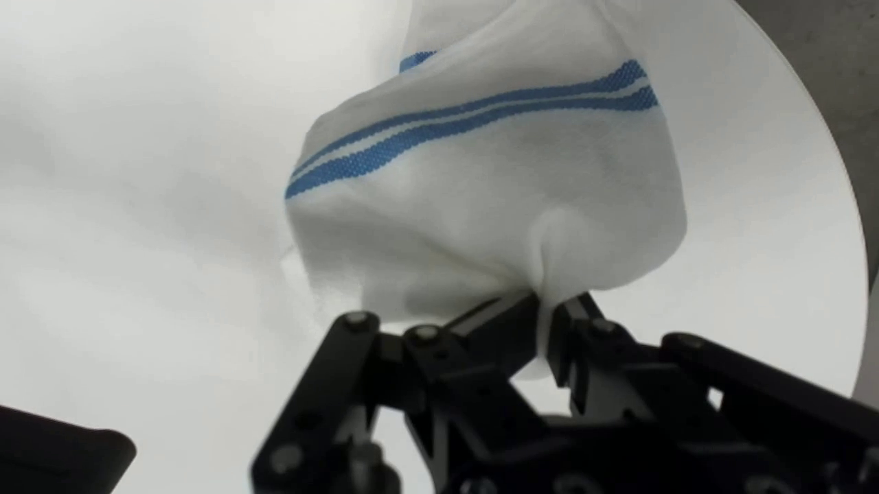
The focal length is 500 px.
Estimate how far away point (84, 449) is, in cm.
22.8
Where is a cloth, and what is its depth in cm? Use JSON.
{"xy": [486, 179], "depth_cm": 16.2}
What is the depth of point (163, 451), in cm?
49.4
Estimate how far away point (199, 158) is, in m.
0.36
